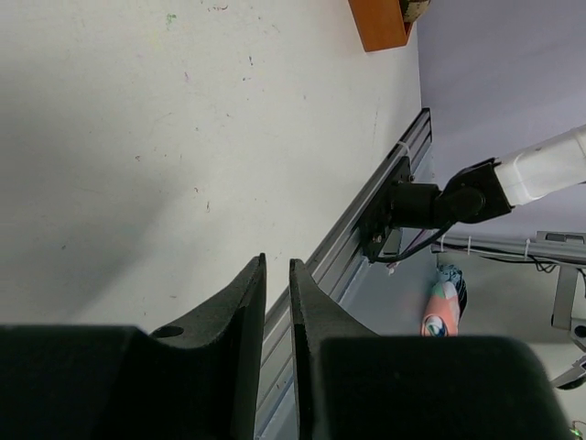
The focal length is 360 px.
In terms of distance from the camera, does the point at (552, 135) exceed the point at (286, 27)?

Yes

Is the point at (568, 82) further away from the camera than the point at (368, 29)?

Yes

Is the point at (161, 75) more in the foreground than the point at (544, 279)?

Yes

